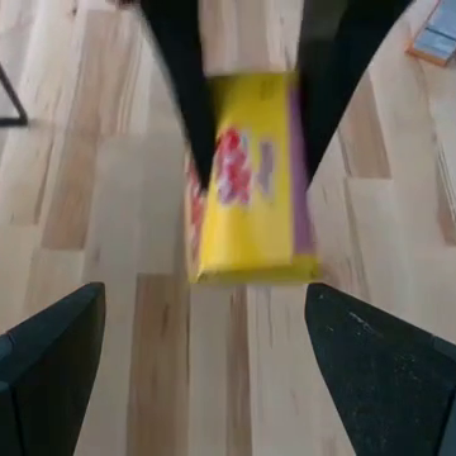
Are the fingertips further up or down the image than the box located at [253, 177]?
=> down
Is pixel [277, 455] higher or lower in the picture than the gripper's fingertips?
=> lower
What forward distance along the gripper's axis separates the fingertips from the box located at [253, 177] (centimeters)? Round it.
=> 3 centimeters
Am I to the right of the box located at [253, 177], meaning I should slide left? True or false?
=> false
